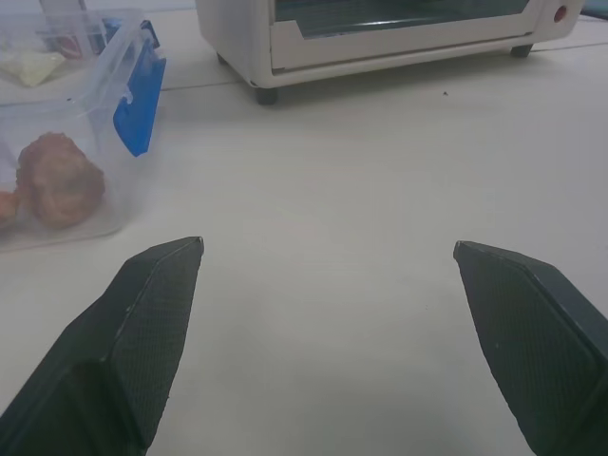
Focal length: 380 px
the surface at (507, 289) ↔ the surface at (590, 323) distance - 1.8 centimeters
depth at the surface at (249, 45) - 24.7 centimeters
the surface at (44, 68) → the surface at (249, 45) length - 20.1 centimeters
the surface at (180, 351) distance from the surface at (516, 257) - 7.6 centimeters
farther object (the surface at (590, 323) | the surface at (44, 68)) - The surface at (44, 68)
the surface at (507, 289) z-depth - 7.7 centimeters
